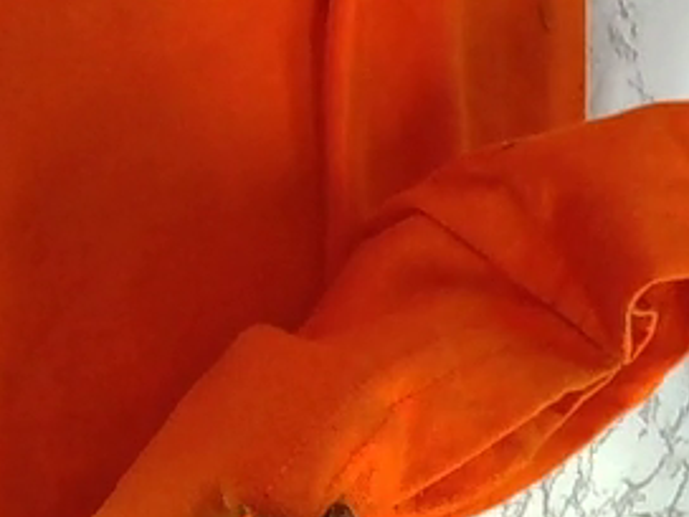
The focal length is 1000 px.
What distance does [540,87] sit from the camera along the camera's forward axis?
0.909 ft

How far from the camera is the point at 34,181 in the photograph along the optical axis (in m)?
0.202

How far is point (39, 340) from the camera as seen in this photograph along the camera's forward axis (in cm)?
21.0

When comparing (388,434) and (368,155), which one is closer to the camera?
(388,434)

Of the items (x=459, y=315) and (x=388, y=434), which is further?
(x=459, y=315)

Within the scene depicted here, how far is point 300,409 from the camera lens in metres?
0.146

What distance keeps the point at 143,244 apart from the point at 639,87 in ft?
0.556

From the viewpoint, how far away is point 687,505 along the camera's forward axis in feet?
1.279

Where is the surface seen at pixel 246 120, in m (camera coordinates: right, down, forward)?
(-0.022, -0.030, 0.226)

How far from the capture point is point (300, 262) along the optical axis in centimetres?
24.2

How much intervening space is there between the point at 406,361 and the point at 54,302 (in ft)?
0.294

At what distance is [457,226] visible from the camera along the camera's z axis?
21.2cm

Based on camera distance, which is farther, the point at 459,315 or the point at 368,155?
the point at 368,155

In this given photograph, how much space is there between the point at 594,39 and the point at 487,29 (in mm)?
48

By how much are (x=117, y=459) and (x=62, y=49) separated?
92 mm

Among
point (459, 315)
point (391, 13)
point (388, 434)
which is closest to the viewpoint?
point (388, 434)

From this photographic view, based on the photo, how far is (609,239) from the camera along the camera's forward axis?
0.194 m

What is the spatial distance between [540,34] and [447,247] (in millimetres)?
89

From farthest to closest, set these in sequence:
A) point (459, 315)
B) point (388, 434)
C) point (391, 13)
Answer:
point (391, 13), point (459, 315), point (388, 434)

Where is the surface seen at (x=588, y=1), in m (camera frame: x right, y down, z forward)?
(0.068, -0.071, 0.291)

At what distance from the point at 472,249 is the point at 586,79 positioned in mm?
112

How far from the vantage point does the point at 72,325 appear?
0.214m

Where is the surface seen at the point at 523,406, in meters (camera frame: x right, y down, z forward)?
(0.030, 0.025, 0.168)
